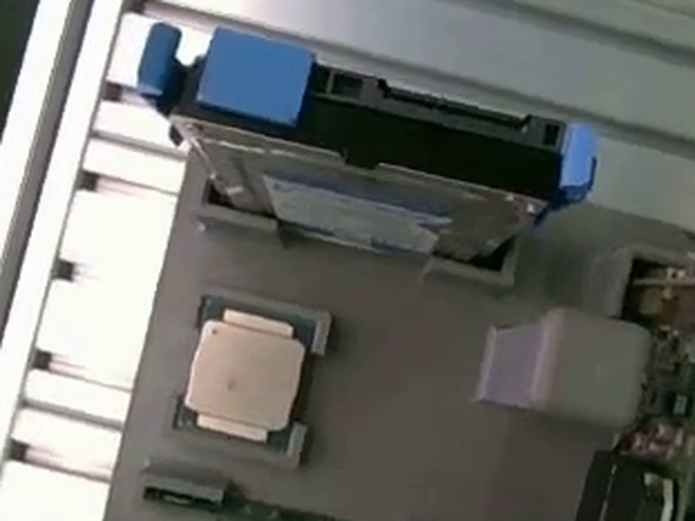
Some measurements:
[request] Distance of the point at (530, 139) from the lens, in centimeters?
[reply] 23.1
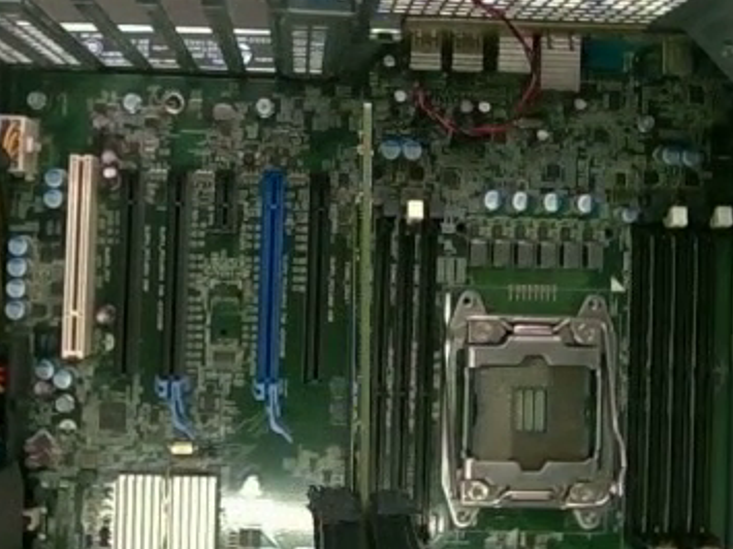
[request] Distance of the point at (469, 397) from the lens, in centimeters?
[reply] 36.2
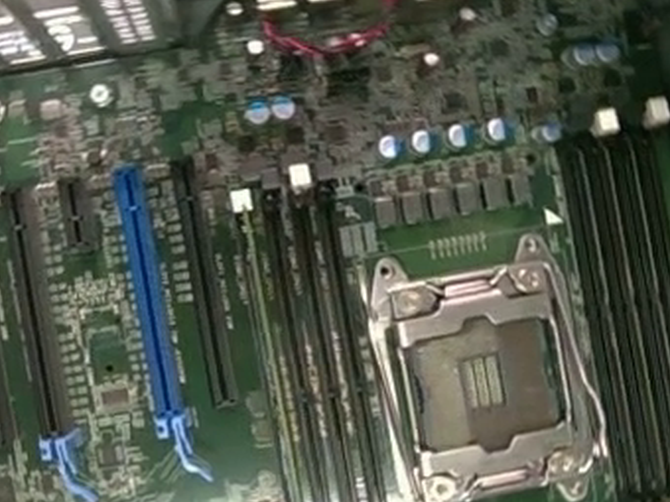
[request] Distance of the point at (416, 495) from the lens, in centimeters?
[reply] 29.3
